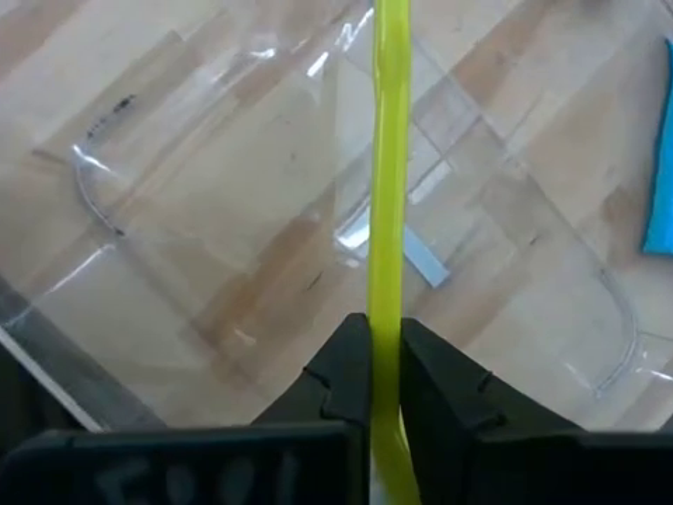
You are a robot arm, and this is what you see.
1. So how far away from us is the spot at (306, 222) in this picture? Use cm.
17.9 cm.
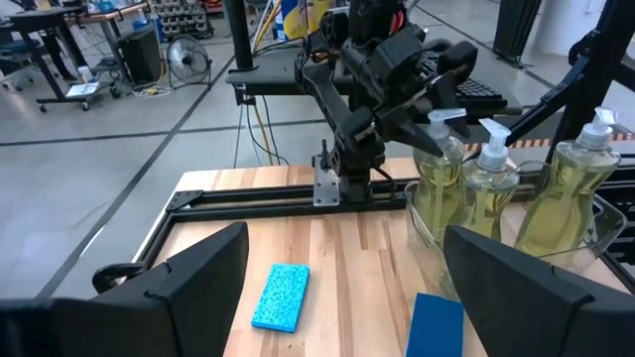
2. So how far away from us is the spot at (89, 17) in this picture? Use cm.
310.0 cm.
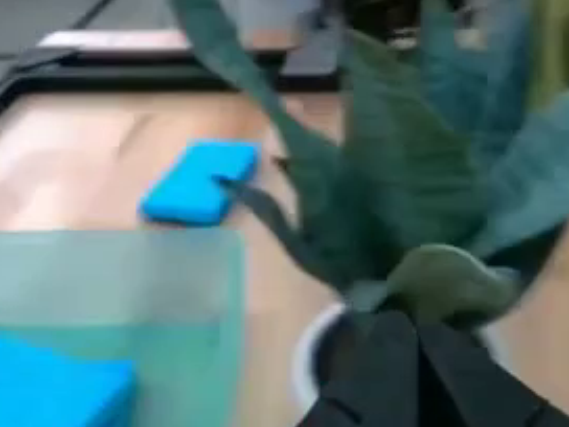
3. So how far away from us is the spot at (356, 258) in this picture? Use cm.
25.0 cm.
